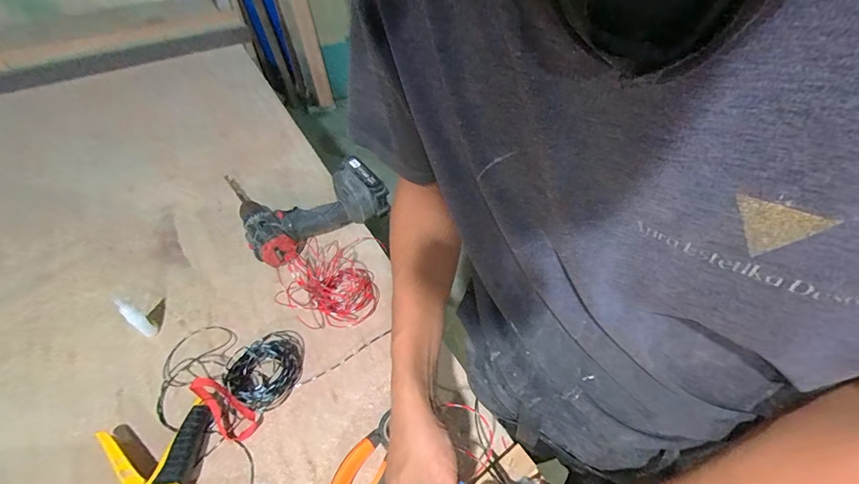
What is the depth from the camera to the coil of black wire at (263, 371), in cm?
51.7
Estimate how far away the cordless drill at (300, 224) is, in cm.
71.1
